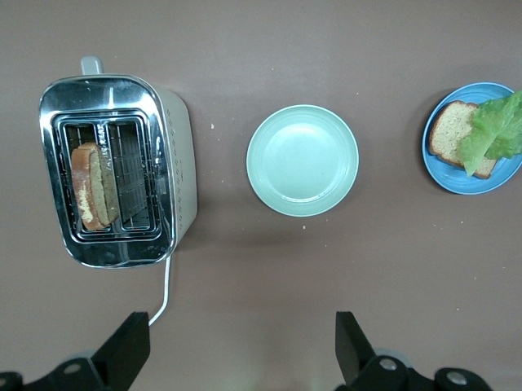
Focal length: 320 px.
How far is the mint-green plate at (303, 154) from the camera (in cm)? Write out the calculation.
Actual size ≈ 19.9 cm
Opposite edges: (246, 160), (358, 160)
Size in pixels = 358 - 246 = 112 px
Depth = focal length · actual size / size in pixels = 320 · 19.9 / 112 = 56.9 cm
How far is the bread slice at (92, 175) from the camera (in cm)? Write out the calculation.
Actual size ≈ 10.5 cm
Opposite edges: (87, 142), (101, 228)
Size in pixels = √((101 - 87)² + (228 - 142)²) = 87 px
Depth = focal length · actual size / size in pixels = 320 · 10.5 / 87 = 38.6 cm
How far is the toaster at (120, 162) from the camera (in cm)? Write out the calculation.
Actual size ≈ 24.5 cm
Opposite edges: (107, 73), (135, 265)
Size in pixels = √((135 - 107)² + (265 - 73)²) = 194 px
Depth = focal length · actual size / size in pixels = 320 · 24.5 / 194 = 40.4 cm
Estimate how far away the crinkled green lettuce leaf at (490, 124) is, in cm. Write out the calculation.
Actual size ≈ 10.4 cm
Opposite edges: (484, 101), (501, 157)
Size in pixels = √((501 - 484)² + (157 - 101)²) = 59 px
Depth = focal length · actual size / size in pixels = 320 · 10.4 / 59 = 56.4 cm
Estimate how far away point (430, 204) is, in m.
0.610
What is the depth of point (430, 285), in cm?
64.8
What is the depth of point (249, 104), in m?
0.560
